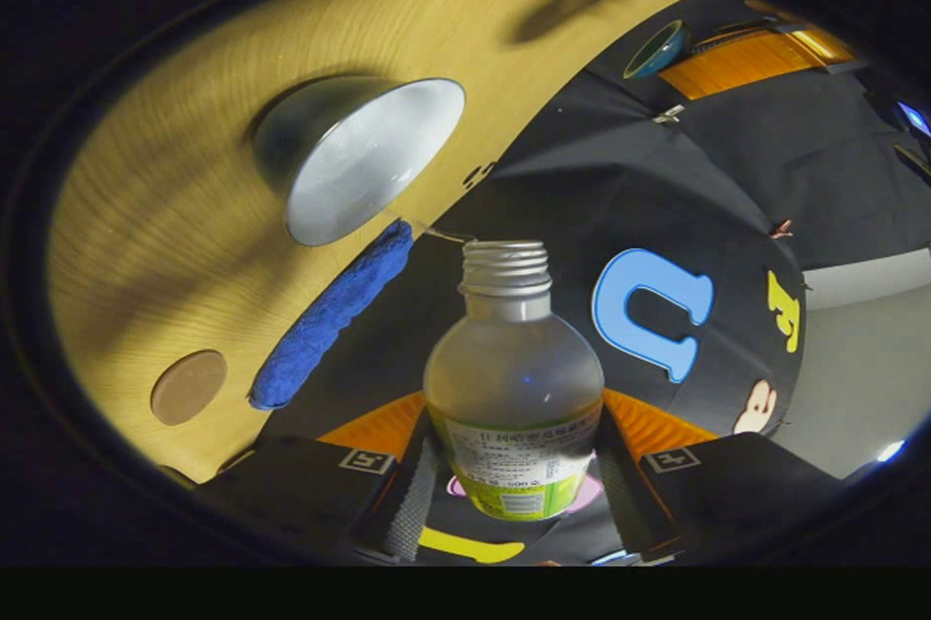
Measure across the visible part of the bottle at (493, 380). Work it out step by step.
Real size: about 6.1 cm
Endpoints: (424, 380), (603, 380)
Size in pixels = 603 - 424 = 179 px
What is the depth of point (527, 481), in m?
0.100
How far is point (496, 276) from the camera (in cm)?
9.9
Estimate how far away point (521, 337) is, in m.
0.101
